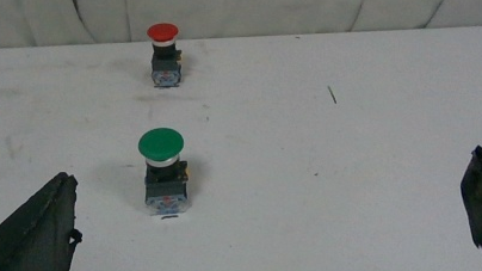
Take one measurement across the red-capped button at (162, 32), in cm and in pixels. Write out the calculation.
True size ≈ 3.8 cm
Opposite edges: (147, 32), (178, 32)
Apparent size = 178 − 147 = 31 px
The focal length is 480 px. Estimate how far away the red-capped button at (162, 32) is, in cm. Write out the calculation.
Distance = focal length × true size ÷ apparent size = 480 × 3.8 ÷ 31 = 58.8 cm
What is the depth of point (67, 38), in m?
0.700
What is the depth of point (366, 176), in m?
0.465
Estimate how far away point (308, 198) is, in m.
0.440
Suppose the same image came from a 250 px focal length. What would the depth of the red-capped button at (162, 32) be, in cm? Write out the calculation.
Distance = focal length × true size ÷ apparent size = 250 × 3.8 ÷ 31 = 30.6 cm
